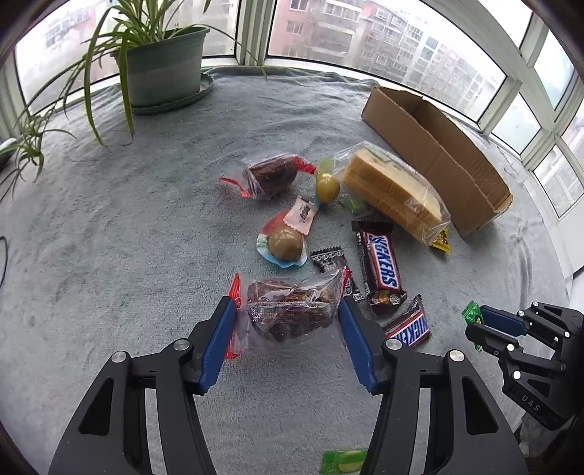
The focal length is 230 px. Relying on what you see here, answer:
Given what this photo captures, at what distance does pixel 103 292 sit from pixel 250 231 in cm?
13.5

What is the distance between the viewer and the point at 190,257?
0.160 meters

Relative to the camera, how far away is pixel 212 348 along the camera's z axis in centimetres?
7.6

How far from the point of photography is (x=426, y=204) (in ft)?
0.535

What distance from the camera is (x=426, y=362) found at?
0.064 meters

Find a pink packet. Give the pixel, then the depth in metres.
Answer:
[301,216], 0.180 metres

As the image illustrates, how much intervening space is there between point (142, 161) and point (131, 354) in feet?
0.636

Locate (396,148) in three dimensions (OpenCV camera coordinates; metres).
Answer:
(0.156, -0.135, 0.276)

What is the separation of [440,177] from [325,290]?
0.228 meters

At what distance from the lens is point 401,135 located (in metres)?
0.256

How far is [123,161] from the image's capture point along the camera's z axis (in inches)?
7.65

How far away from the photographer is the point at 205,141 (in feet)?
0.737

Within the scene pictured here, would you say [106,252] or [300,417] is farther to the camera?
[106,252]

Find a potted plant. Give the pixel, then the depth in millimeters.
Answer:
[164,69], 192 millimeters

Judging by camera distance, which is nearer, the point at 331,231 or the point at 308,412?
the point at 308,412

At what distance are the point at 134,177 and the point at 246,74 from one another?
1.022 ft

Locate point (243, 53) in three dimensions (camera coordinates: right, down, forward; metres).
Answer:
(-0.088, -0.376, 0.322)

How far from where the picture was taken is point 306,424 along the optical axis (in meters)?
0.115

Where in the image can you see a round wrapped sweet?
(287, 245)
